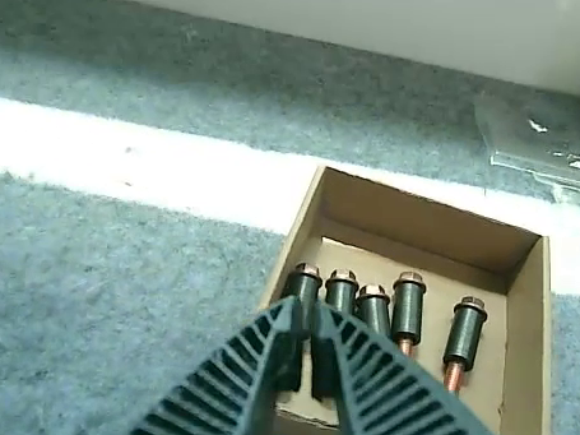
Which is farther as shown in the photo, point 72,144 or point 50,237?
point 72,144

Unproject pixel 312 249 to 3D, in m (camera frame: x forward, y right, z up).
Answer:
(0.376, 0.015, -0.021)

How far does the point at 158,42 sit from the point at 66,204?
180mm

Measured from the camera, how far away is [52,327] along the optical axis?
0.324 meters

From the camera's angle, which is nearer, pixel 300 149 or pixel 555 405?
pixel 555 405

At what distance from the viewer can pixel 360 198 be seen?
0.366m

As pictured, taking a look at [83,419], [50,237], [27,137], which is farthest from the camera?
[27,137]

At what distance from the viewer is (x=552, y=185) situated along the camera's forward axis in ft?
1.434

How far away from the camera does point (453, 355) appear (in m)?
0.323

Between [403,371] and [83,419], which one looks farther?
[83,419]

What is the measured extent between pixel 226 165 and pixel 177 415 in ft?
1.072

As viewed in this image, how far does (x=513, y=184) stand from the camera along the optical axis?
0.440 meters

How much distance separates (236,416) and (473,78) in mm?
488

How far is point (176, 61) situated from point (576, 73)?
1.176ft

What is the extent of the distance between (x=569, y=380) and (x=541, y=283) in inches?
2.68

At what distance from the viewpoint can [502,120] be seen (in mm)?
484

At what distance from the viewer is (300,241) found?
34.9cm

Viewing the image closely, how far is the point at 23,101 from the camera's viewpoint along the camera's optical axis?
1.398 ft

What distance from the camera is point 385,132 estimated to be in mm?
459

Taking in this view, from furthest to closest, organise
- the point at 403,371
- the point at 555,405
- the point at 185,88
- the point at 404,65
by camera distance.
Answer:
the point at 404,65, the point at 185,88, the point at 555,405, the point at 403,371

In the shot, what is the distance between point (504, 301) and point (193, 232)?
0.207m

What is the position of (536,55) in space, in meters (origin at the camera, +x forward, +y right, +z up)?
(0.503, 0.223, 0.147)

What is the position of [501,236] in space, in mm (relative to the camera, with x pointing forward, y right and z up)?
(355, 134, -12)
